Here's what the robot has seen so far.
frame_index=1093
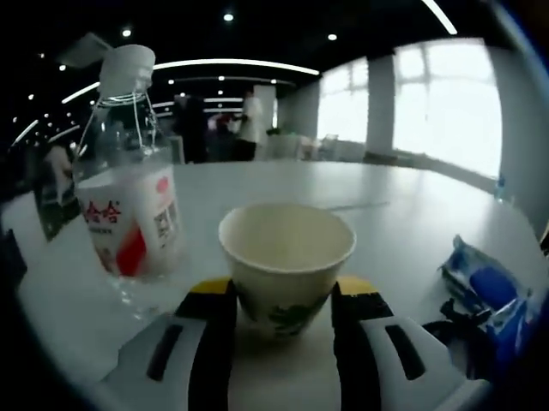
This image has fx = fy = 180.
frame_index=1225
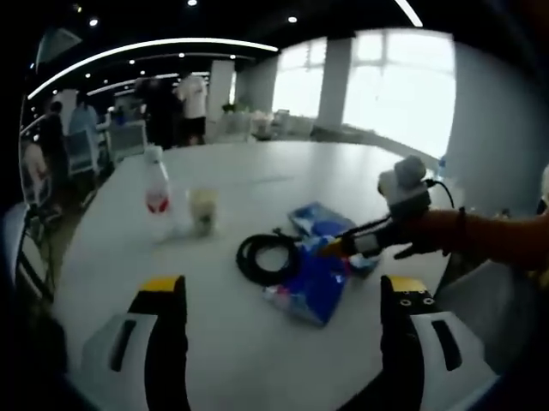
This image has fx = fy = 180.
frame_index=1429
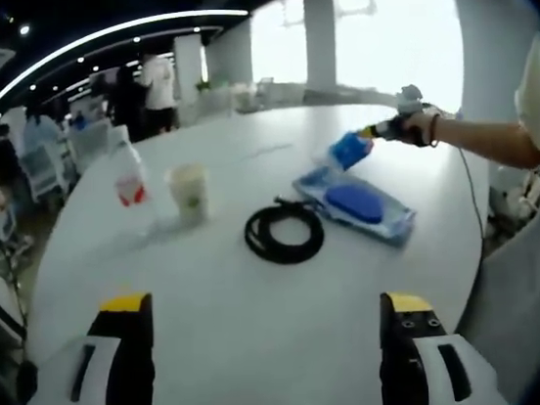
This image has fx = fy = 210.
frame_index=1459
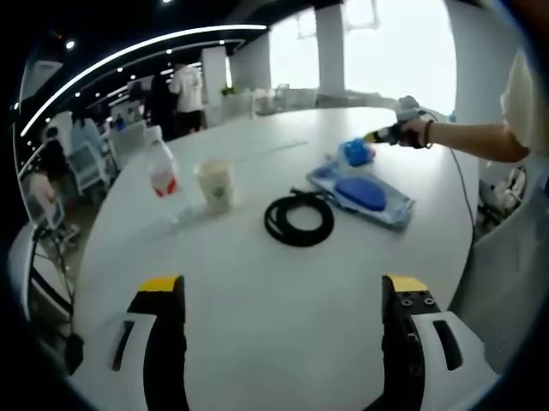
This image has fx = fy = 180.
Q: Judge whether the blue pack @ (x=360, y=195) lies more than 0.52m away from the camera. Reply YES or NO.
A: NO
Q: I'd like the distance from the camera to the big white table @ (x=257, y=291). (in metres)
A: 0.192
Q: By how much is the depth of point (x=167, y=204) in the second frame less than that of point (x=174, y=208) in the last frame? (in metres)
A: 0.061
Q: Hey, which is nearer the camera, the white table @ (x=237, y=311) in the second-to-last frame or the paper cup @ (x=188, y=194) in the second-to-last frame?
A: white table
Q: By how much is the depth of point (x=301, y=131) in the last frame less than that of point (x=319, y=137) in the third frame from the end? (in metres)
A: 1.972
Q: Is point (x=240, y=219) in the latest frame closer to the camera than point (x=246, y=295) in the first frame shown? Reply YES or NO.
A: NO
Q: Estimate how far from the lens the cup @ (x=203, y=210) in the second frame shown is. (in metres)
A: 0.298
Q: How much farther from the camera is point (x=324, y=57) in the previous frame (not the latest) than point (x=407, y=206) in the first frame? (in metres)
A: 2.005
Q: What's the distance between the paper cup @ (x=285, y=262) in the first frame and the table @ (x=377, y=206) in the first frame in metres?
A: 0.315
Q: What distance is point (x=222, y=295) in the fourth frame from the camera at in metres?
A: 0.187
